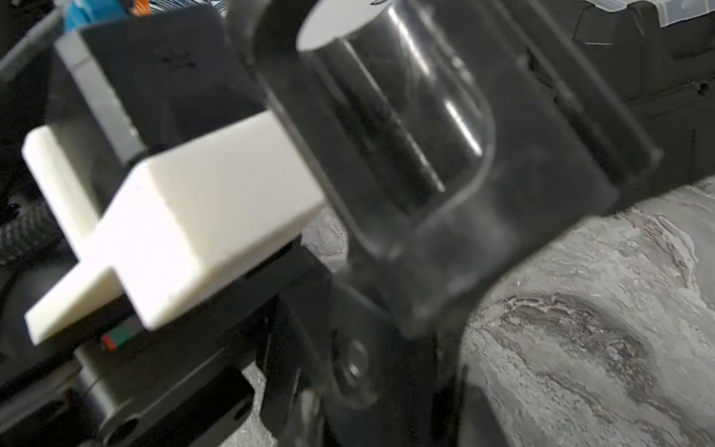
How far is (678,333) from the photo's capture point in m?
0.38

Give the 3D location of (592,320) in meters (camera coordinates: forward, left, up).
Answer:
(0.402, -0.183, -0.068)

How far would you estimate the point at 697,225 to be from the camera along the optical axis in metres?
0.45

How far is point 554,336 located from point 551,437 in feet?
0.25

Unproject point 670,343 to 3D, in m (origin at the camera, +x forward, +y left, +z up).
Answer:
(0.372, -0.226, -0.078)

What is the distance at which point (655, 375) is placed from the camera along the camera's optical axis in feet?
1.17

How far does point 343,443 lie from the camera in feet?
0.30

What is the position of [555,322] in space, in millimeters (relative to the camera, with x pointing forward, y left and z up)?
(408, -156, -70)

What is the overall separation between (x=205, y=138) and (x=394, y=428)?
0.06 meters

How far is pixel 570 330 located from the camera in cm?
40.0

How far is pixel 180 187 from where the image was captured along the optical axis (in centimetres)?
8.9

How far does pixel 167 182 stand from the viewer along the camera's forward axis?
88mm

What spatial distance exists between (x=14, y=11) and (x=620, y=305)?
41.6cm

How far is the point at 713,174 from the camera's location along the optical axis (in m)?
0.48

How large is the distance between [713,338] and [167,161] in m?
0.41

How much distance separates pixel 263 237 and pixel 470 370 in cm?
33.5

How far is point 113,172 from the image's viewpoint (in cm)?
9.6
